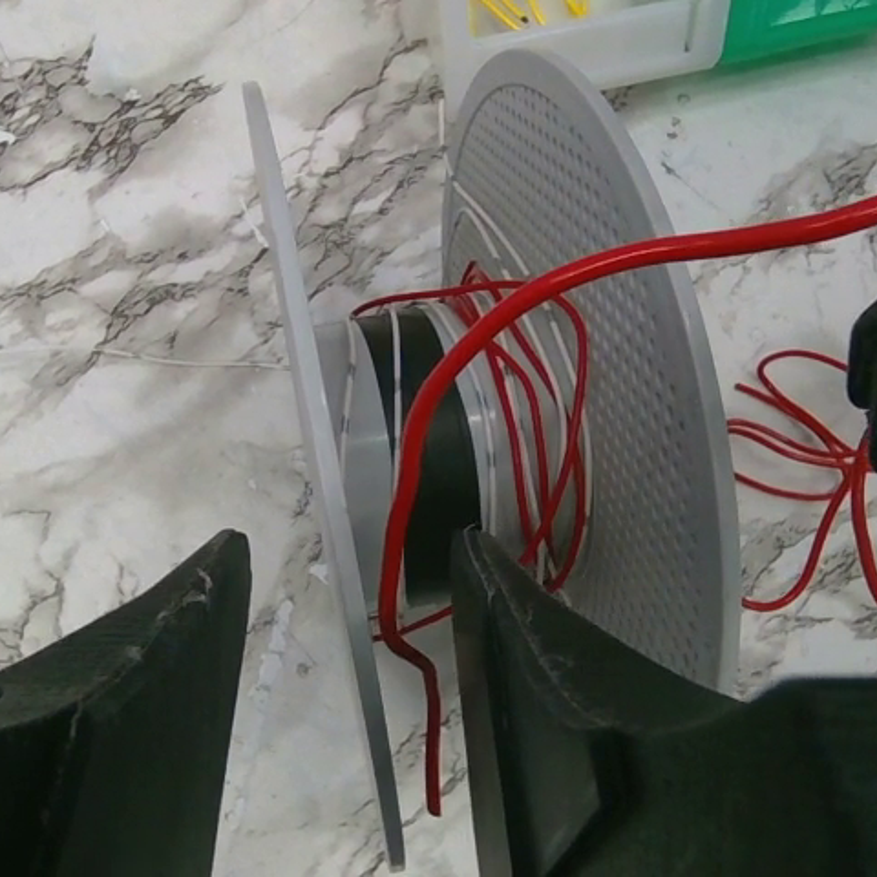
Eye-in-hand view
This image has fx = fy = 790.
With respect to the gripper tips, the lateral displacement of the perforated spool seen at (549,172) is 0.04 m right.
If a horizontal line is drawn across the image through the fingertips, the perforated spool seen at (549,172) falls above it.
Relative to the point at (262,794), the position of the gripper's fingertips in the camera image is higher.
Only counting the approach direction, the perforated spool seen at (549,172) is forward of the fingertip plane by 0.07 m.
